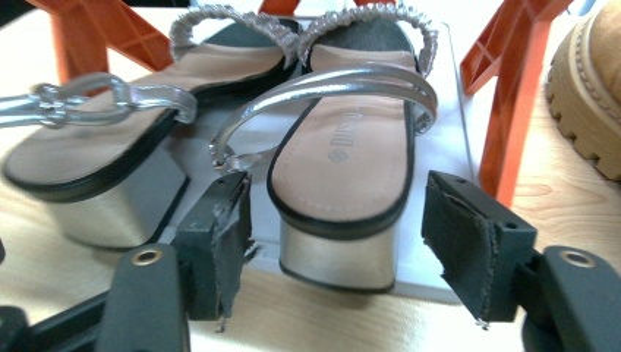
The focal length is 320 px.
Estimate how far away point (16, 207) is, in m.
0.20
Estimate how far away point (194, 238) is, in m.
0.07
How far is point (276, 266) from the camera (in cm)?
15.2
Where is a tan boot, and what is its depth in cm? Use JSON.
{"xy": [583, 87], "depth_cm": 18.7}
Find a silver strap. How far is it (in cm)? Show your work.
Location: (49, 107)
Opposite edges: (97, 73), (99, 125)
Size in pixels = √((99 - 97)² + (125 - 73)²) = 52 px
Real size ≈ 2.0 cm
Distance = focal length · real size / size in pixels = 320 · 2.0 / 52 = 12.3 cm
